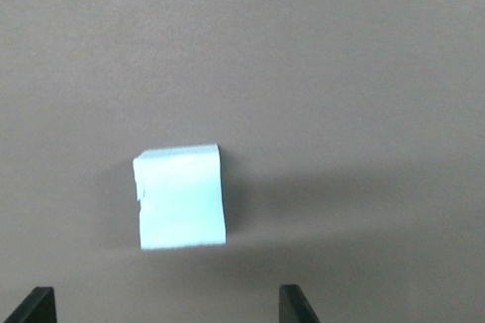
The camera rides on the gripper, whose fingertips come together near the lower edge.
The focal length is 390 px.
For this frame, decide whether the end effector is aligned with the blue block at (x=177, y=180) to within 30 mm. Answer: Nope
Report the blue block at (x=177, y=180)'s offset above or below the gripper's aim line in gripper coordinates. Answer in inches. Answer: Move the gripper 1.8 in up.
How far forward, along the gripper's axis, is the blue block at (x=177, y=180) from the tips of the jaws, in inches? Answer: Around 3.5 in to go.
